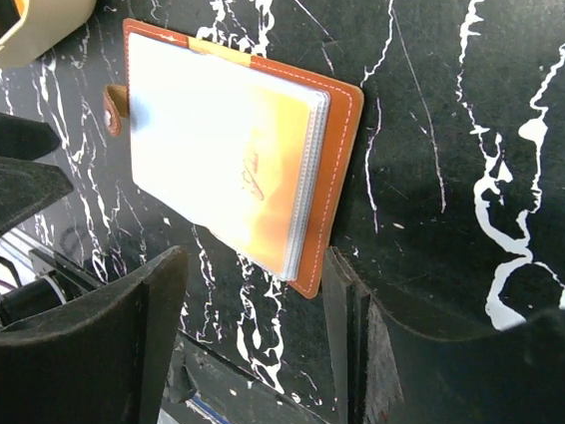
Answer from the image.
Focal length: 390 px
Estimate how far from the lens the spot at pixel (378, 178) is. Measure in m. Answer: About 0.156 metres.
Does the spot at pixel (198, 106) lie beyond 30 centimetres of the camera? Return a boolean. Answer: false
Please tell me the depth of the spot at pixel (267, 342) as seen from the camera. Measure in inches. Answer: Approximately 9.5 inches.
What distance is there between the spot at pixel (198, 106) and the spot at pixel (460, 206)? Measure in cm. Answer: 12.8 centimetres or so.
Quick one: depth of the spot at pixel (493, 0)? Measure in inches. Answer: Estimated at 4.5 inches.
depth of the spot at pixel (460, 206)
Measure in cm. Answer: 13.9 centimetres from the camera.
